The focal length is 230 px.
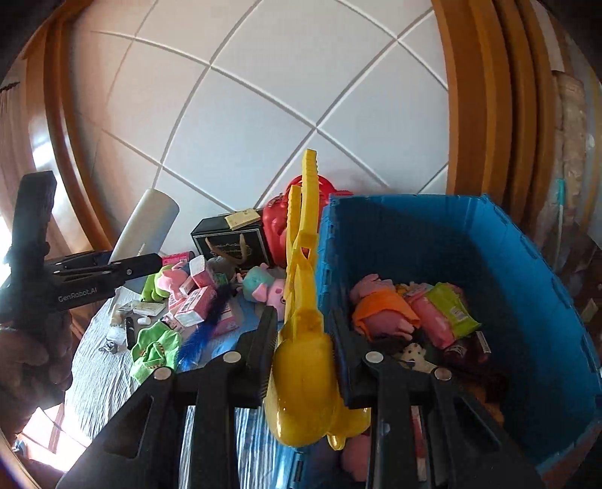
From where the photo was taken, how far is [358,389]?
67 millimetres

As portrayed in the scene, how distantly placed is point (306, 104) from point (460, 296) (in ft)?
2.30

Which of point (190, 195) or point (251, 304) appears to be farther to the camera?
point (190, 195)

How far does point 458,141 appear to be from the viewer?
0.51 m

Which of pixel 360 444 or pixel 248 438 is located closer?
pixel 360 444

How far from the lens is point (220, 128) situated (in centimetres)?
66.0

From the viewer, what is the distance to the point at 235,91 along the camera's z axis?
58.3 cm

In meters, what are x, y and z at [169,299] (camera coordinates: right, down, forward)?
(-0.456, 0.155, 0.704)

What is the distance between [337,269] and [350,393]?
290 millimetres

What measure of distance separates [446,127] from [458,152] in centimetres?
13.3

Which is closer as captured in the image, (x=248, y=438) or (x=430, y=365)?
(x=430, y=365)

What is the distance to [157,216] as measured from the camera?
19.3 centimetres

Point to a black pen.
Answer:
(130, 331)

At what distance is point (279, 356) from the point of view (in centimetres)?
9.4

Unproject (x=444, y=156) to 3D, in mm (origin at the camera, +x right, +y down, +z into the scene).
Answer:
(504, -347, 646)

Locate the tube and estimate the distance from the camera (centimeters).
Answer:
[149, 226], 18.8 centimeters

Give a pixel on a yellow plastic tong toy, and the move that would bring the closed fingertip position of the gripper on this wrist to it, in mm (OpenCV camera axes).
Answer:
(305, 309), offset (1, -11, -23)

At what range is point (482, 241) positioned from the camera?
0.43 meters

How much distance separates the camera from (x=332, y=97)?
0.58 meters

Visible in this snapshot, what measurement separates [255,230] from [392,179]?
1.626ft
